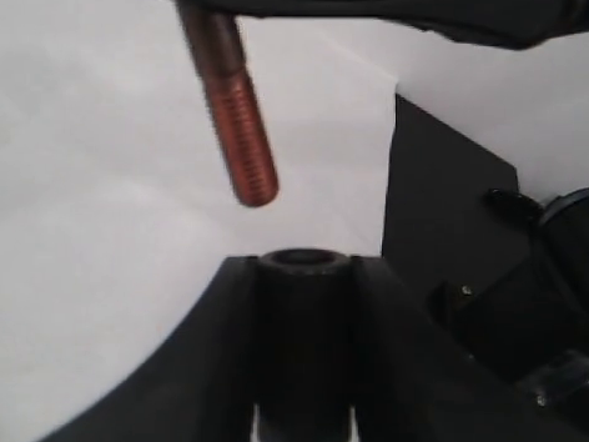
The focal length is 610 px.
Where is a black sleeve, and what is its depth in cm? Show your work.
Pixel: (302, 362)
Opposite edges: (259, 354), (352, 355)
Size in the image = sqrt((352 - 259)^2 + (355 - 354)^2) = 93 px
Actual size ≈ 1.6 cm
Distance from the camera = focal length * actual size / size in the image = 610 * 1.6 / 93 = 10.5 cm
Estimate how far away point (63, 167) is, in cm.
41.8
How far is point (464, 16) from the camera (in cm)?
9.6
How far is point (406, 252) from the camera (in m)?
0.543
